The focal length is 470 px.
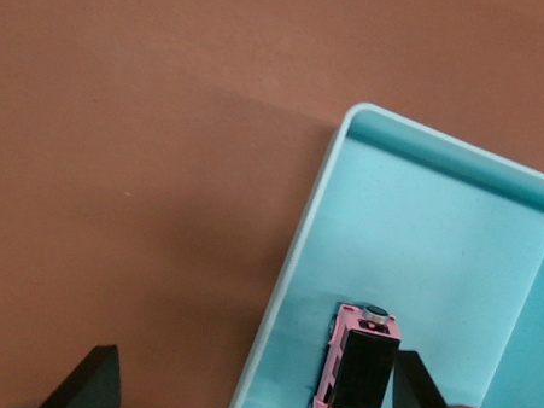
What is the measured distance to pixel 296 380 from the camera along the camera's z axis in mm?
426

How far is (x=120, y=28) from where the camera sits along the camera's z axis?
1.275ft

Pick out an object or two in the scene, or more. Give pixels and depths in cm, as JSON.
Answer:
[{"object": "jeep", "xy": [356, 392], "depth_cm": 36.9}, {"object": "bin", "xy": [299, 238], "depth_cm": 31.1}]

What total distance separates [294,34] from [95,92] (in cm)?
17.5

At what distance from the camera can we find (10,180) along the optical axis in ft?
1.32

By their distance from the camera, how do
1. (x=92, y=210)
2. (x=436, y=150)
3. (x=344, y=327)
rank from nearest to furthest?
(x=436, y=150) < (x=344, y=327) < (x=92, y=210)

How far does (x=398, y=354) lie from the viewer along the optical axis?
0.14 metres

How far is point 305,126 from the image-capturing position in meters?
0.40

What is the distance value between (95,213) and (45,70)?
12.6cm

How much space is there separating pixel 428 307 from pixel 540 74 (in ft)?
0.76

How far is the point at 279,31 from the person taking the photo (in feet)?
1.28

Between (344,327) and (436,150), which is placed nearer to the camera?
(436,150)

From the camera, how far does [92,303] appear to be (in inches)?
16.36

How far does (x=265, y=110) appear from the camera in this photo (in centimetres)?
39.9

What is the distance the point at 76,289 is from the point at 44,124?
0.14 metres

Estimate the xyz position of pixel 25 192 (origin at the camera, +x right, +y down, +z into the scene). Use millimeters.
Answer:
(-209, -10, 403)

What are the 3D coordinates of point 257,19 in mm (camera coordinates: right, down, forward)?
(-12, -155, 390)

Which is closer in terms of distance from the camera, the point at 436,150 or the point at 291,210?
the point at 436,150
